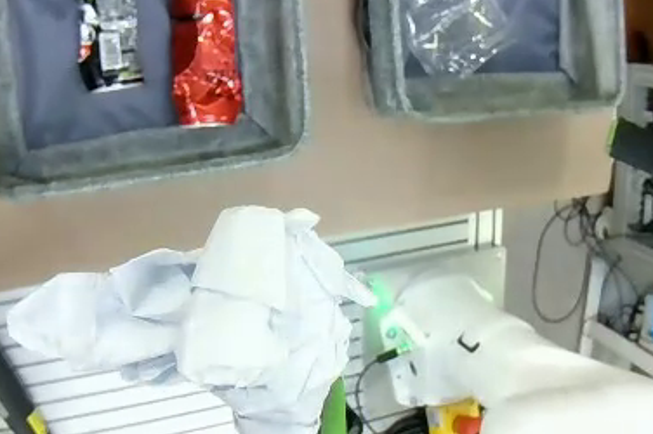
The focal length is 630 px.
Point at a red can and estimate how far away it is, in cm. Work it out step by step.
Position in the image: (202, 9)
Opposite edges: (172, 56), (235, 54)
Apparent size = √((235 − 172)² + (56 − 54)²) = 63 px
Physical size ≈ 5.5 cm
Depth = focal length × physical size / apparent size = 630 × 5.5 / 63 = 55.0 cm
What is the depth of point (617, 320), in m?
2.110
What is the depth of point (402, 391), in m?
0.909
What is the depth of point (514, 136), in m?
0.689
